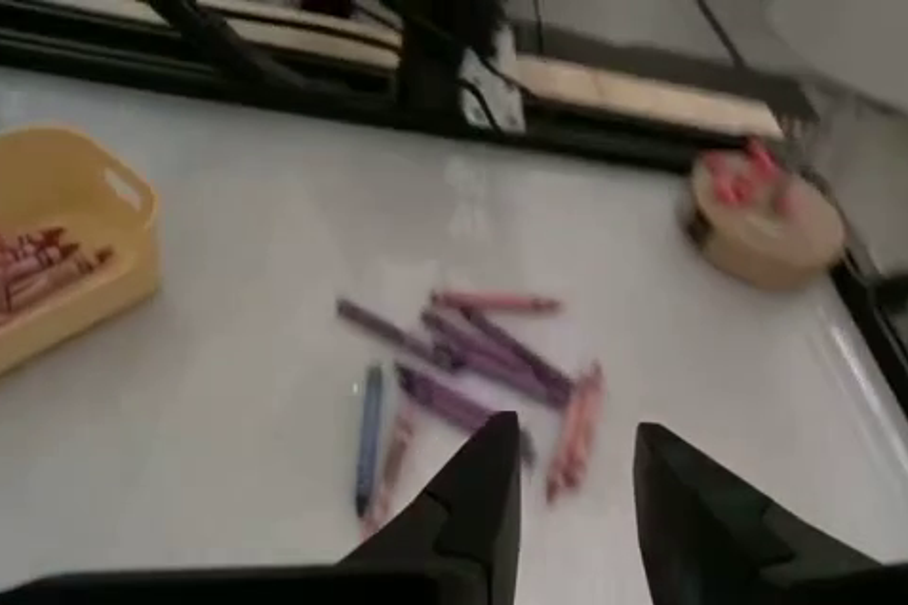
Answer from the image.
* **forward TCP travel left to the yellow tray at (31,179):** 10.4 inches.
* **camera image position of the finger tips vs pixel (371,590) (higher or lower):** Higher.
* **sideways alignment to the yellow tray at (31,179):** Left: 11.5 inches.
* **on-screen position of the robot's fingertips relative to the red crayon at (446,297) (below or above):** Below.
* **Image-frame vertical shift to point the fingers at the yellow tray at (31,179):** Up.
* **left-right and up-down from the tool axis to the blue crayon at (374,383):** Left: 3.8 inches / down: 3.6 inches.
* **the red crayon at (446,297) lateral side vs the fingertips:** Left.
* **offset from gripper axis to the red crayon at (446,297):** Left: 2.4 inches / down: 2.3 inches.
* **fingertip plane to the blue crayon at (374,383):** 9.0 inches.
